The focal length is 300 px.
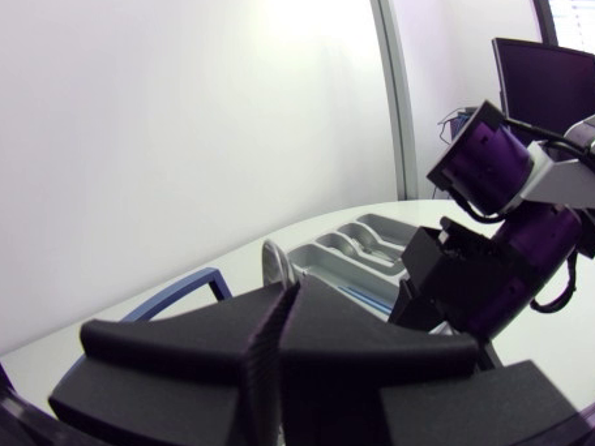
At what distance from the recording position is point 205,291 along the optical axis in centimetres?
64.2

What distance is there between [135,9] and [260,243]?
2.418 feet

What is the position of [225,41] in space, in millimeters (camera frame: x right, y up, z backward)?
(-207, 500, -691)

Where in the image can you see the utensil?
[275,260]

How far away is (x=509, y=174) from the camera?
0.142m

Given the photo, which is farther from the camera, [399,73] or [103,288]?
[399,73]

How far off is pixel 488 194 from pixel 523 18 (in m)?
2.117

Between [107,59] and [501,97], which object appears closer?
[107,59]

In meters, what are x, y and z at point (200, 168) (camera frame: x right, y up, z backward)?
(-0.257, 0.140, -0.741)

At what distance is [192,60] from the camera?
25.74 inches

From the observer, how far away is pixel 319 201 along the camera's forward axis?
3.352 ft

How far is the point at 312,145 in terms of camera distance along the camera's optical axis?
3.138 feet

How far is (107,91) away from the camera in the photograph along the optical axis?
1.781ft

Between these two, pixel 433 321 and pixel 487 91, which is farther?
pixel 487 91

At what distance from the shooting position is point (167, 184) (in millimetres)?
694

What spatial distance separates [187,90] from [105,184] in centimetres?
31.4

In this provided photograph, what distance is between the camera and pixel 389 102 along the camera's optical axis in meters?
0.850

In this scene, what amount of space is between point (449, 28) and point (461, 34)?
0.479 feet
